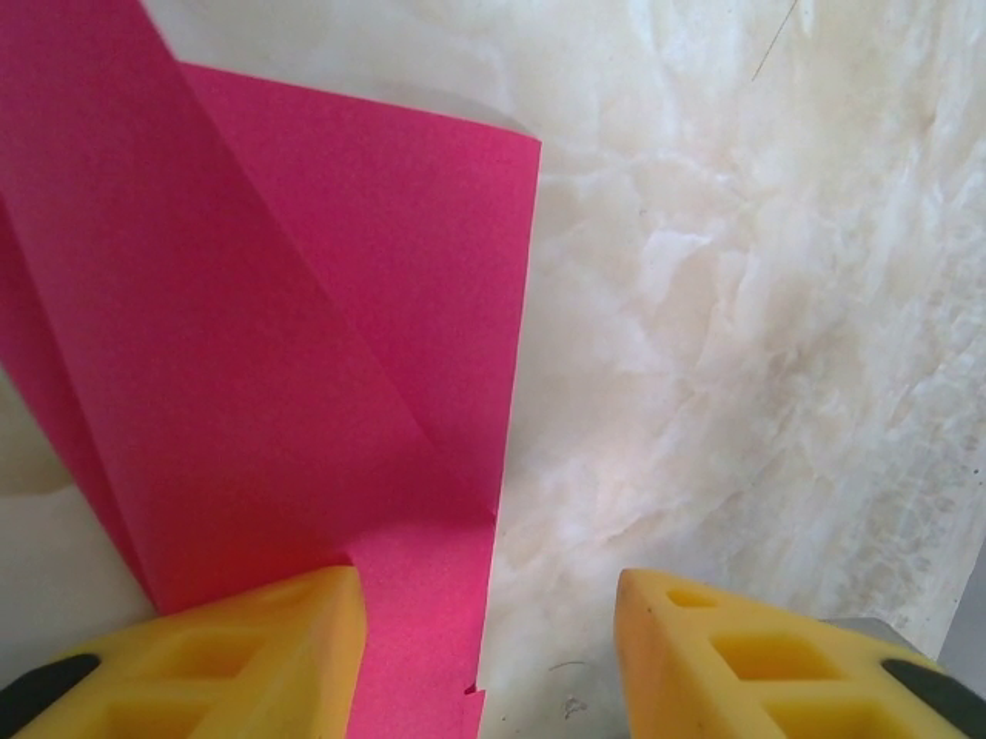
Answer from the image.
Image-frame vertical shift to point the gripper at the pink paper at pixel [310, 341]:
Up.
the pink paper at pixel [310, 341] horizontal offset from tool tip:
0.022 meters left.
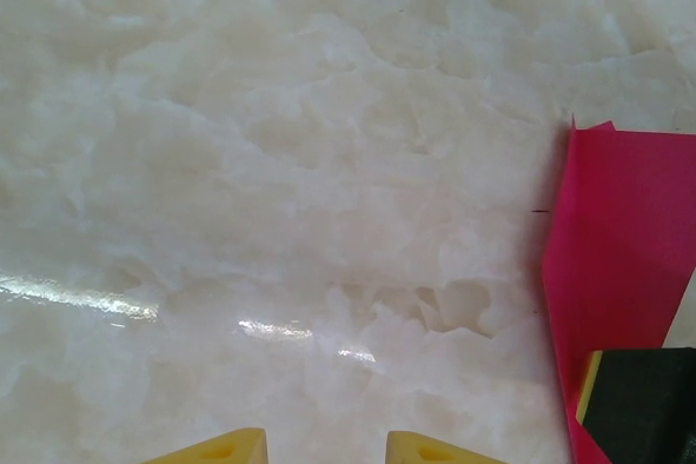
the paper plane at pixel [620, 267] horizontal offset from tool tip:
0.157 meters right.
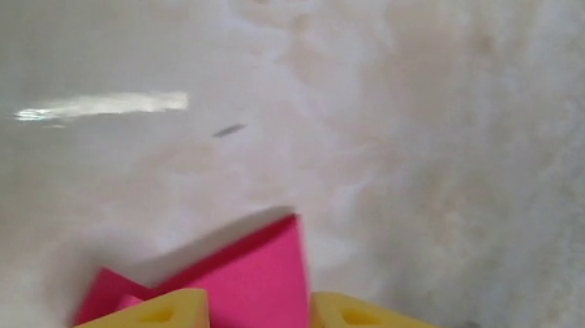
the layered paper at pixel [271, 260] horizontal offset from tool tip:
0.004 meters right.
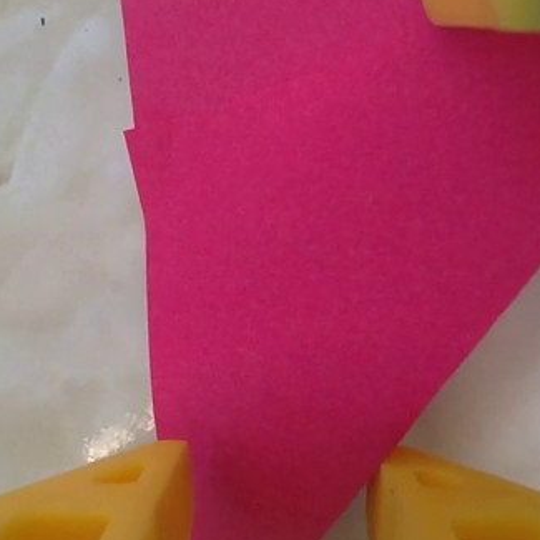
the paper at pixel [319, 165] horizontal offset from tool tip:
0.005 meters right.
